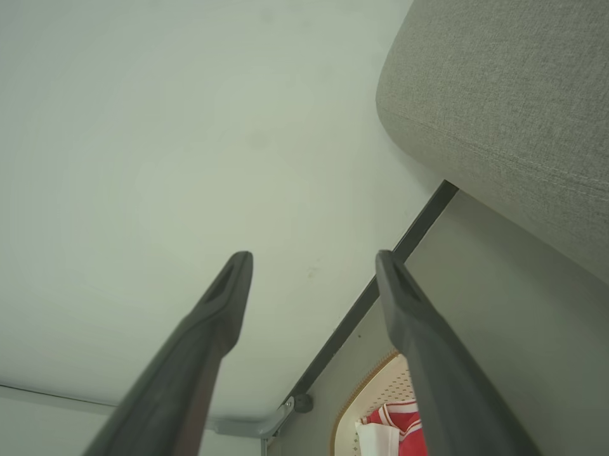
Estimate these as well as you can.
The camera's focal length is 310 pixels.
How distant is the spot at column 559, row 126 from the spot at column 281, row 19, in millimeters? 465 mm
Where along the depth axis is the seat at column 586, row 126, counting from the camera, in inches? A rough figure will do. 7 in
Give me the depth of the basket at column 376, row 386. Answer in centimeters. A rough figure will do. 55 cm
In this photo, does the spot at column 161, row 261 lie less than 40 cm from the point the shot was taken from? nope
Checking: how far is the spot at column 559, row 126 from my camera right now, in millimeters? 187 mm
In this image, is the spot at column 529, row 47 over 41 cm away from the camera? nope
